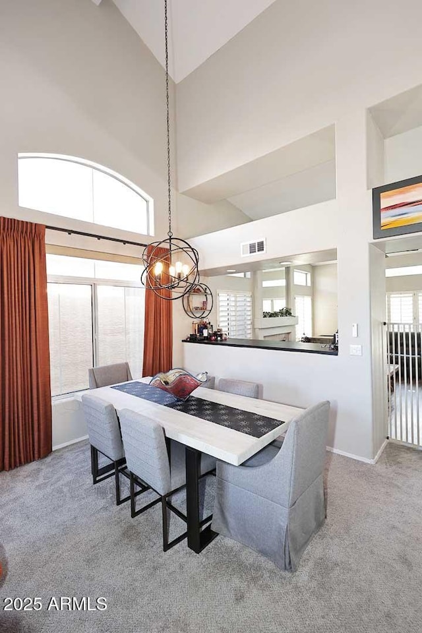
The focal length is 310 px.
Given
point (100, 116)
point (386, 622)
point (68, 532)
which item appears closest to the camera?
point (386, 622)

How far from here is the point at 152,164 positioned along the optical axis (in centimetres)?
482

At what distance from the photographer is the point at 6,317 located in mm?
3143

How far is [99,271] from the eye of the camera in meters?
4.24

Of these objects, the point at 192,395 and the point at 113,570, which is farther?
the point at 192,395

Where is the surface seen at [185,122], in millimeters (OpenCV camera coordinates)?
(-416, -3174, 5031)

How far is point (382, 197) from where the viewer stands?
293 centimetres

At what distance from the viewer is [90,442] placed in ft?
9.04

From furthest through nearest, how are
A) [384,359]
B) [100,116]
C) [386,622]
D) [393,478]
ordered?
[100,116], [384,359], [393,478], [386,622]

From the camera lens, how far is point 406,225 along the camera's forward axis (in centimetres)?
280

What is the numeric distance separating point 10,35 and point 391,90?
396 centimetres

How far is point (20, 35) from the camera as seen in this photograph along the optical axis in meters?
3.34

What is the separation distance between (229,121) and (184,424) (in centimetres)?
418

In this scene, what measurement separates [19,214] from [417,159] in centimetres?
492

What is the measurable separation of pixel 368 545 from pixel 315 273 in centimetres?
868

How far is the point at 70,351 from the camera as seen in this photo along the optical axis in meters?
3.93

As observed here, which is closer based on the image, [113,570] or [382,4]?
[113,570]

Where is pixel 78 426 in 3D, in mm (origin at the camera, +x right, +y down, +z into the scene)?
(-1666, 1376, 3846)

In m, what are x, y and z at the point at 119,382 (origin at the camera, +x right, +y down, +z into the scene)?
(-1.14, 0.81, 3.79)

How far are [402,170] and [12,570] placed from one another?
5.75 metres

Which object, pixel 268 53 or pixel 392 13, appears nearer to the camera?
pixel 392 13

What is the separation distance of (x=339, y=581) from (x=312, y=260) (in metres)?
3.57

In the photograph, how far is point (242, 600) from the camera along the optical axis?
164 centimetres
